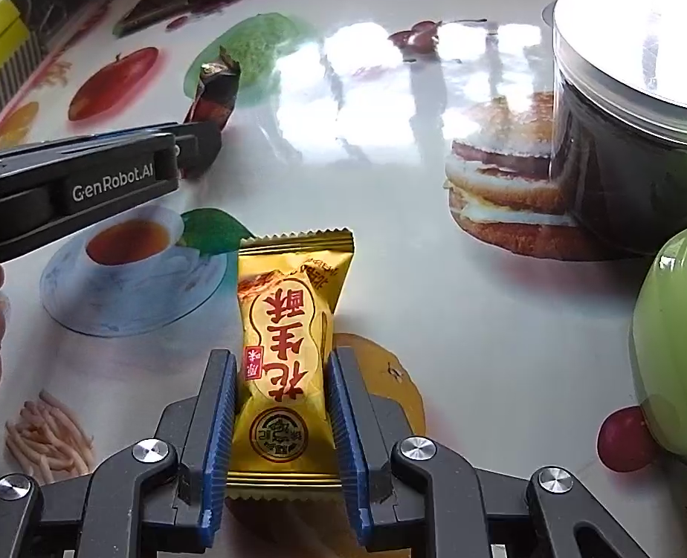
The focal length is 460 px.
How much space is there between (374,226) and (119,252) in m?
0.114

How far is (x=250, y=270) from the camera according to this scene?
0.136 m

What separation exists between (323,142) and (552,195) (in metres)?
0.096

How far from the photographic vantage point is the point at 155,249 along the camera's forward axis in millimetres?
181

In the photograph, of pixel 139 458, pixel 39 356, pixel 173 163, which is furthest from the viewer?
pixel 39 356

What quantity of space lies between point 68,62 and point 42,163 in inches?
15.06

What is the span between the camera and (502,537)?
0.072m

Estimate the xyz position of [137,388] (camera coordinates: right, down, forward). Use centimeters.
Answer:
(-7.2, 4.1, 14.9)

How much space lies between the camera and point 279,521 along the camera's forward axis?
0.381 feet

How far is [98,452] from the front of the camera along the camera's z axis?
0.457 feet

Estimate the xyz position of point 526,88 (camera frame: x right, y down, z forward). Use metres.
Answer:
(0.081, -0.078, 0.173)

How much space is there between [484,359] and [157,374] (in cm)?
10.8

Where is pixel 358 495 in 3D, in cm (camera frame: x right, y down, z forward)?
(0.4, 3.8, 7.5)

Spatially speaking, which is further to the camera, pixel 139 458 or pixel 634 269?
pixel 634 269

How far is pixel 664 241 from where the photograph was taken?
0.117 metres

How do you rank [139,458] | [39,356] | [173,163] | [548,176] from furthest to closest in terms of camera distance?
[39,356] → [548,176] → [173,163] → [139,458]

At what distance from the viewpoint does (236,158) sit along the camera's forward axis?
19.7cm

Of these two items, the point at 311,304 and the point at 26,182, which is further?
the point at 311,304

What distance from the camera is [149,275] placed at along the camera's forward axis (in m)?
0.175

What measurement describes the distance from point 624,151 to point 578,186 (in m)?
0.032

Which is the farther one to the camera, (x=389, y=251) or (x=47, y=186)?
(x=389, y=251)

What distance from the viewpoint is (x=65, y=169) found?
0.087 m

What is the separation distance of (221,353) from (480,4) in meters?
0.226
